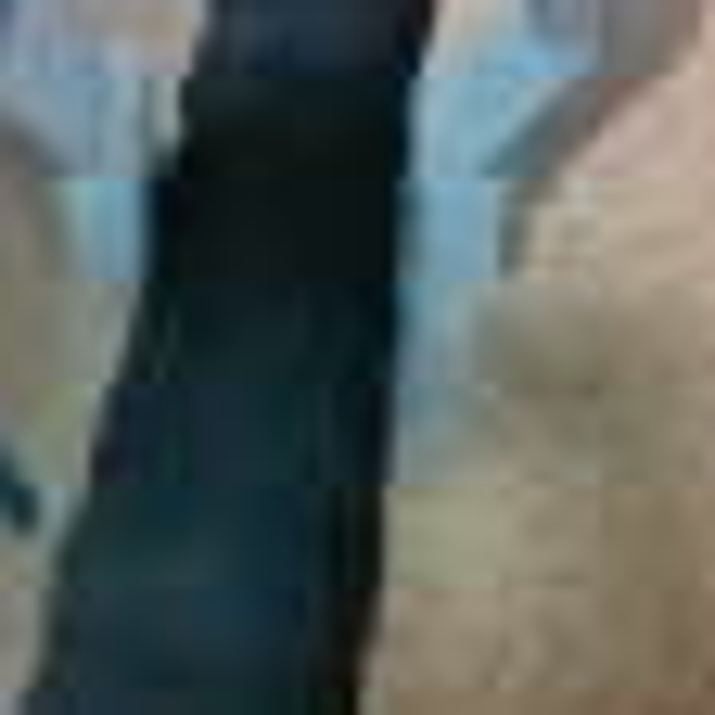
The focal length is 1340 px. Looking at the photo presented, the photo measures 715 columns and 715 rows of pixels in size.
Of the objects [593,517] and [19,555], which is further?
[593,517]

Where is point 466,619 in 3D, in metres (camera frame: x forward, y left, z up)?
(0.283, -0.023, -0.056)

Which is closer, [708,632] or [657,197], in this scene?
[708,632]

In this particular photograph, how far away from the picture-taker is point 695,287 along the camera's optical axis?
331 mm

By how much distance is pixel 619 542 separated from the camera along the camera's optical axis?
289 millimetres

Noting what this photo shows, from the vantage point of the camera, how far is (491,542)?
0.960 ft

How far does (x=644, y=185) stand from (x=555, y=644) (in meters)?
0.134

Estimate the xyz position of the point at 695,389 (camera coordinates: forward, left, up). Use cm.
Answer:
(31.2, -7.8, -0.7)

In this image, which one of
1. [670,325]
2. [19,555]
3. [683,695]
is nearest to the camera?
[19,555]

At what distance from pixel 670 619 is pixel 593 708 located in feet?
0.084

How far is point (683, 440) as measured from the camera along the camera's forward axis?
0.303 m

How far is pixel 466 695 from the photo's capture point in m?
0.272

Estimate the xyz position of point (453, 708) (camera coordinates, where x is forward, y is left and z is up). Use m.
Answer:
(0.271, -0.019, -0.072)

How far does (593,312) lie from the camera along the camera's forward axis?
32.8 centimetres

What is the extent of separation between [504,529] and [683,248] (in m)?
0.093

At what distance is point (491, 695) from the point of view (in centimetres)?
27.2

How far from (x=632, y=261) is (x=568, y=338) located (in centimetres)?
2.9

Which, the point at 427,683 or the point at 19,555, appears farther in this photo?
the point at 427,683

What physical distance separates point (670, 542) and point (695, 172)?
11.2cm

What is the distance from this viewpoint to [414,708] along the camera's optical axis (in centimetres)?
27.2

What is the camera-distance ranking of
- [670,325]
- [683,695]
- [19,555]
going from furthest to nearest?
[670,325] > [683,695] > [19,555]

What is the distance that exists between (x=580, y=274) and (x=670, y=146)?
5.1 cm

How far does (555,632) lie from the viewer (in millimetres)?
278
